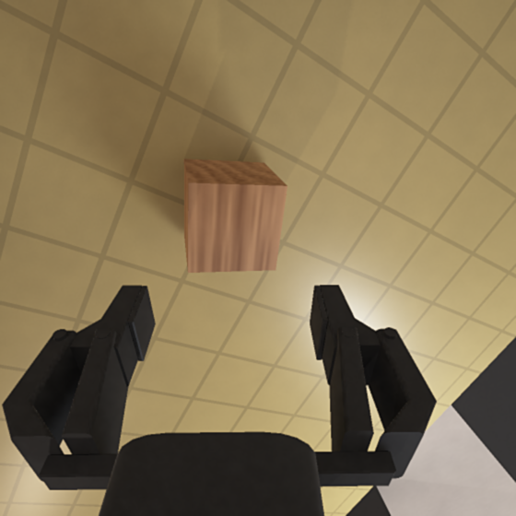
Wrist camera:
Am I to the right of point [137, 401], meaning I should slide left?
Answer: yes
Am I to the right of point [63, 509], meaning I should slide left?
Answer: yes
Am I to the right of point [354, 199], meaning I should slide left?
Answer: no
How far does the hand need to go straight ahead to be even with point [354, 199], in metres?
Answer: around 0.090 metres
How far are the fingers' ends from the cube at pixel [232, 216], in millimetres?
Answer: around 41 millimetres
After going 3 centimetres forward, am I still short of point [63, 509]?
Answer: no
